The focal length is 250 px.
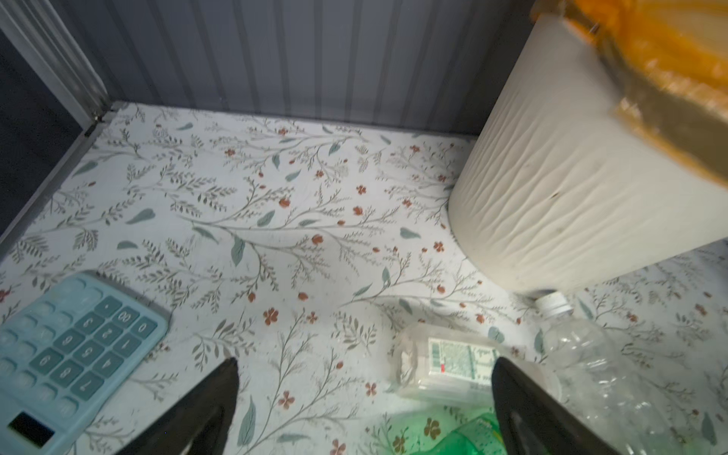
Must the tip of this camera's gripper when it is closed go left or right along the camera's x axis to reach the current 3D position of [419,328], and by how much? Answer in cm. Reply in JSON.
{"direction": "right", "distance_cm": 5.2}

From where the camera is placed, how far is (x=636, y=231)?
208mm

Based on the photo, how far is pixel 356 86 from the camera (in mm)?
459

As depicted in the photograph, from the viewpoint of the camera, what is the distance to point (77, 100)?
0.42 meters

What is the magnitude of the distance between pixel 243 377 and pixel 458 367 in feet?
0.67

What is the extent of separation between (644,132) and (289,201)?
0.35 m

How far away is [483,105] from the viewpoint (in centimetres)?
50.3

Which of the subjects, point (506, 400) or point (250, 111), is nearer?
point (506, 400)

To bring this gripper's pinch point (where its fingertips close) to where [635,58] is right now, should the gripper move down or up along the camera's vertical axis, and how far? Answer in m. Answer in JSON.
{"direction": "up", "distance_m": 0.144}

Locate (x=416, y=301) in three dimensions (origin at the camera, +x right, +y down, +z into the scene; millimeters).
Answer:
(65, 86, 318)

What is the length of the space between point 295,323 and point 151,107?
0.42 meters

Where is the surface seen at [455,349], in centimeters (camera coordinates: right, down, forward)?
(8.2, 10.3, 23.1)

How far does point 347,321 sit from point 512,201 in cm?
21.7

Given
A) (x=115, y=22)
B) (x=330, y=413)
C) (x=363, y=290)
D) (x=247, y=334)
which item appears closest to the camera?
(x=330, y=413)

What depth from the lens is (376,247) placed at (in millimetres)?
349

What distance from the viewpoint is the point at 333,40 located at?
1.312ft

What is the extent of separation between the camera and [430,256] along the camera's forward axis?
1.167 ft

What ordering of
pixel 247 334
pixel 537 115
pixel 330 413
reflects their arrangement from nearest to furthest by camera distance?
pixel 537 115 < pixel 330 413 < pixel 247 334

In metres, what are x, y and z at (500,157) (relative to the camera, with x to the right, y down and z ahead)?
(0.145, -0.070, 0.274)

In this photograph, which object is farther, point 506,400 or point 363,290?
point 363,290

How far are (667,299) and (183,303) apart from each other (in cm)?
65.1

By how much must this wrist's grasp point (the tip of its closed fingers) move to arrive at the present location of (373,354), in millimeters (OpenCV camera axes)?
(11, 78, 184)

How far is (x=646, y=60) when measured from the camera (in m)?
0.15

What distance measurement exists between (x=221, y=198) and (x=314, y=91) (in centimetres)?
24.5

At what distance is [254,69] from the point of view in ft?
1.40

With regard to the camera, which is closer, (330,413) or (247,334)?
(330,413)

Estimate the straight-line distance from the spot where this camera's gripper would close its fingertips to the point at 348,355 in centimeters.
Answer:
19.7
